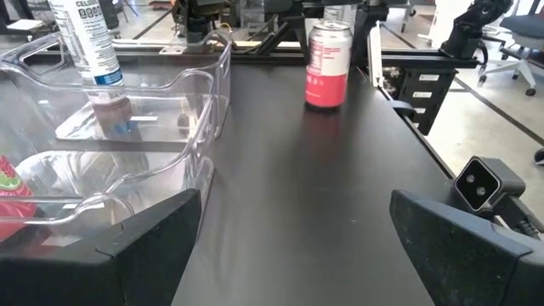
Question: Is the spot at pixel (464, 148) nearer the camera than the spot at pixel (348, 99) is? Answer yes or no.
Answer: no

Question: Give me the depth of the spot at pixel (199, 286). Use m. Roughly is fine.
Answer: 0.22 metres

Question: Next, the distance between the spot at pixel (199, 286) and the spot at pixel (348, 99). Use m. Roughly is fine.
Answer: 0.40 metres

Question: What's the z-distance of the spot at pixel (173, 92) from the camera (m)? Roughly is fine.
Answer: 0.32 metres

